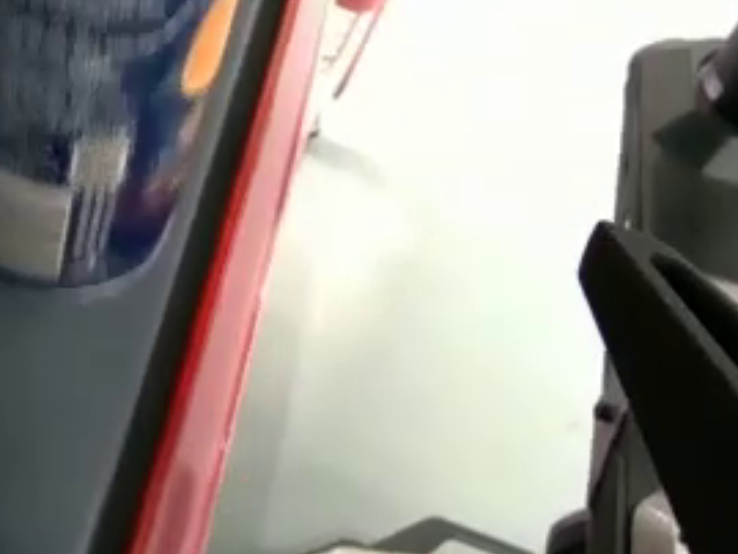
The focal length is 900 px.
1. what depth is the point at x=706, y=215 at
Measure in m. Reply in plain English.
Depth: 0.55 meters.
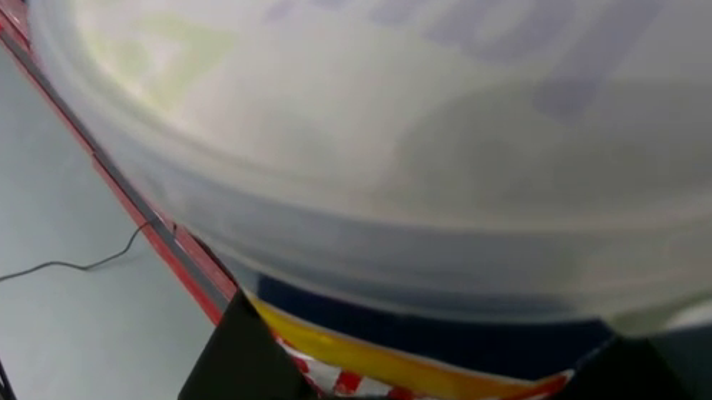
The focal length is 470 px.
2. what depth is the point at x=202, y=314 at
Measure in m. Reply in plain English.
Depth: 1.22 meters.
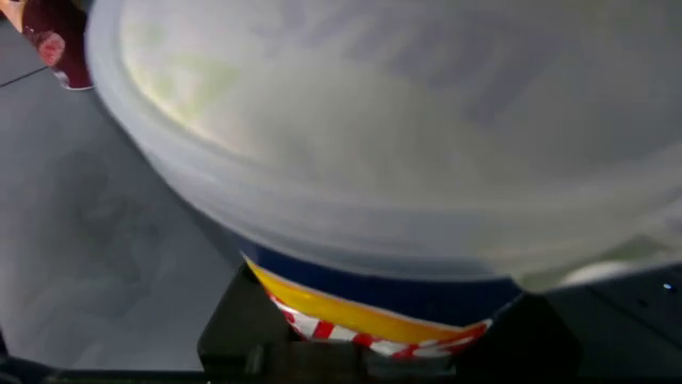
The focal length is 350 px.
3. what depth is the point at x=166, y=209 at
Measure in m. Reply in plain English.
Depth: 0.26 meters.
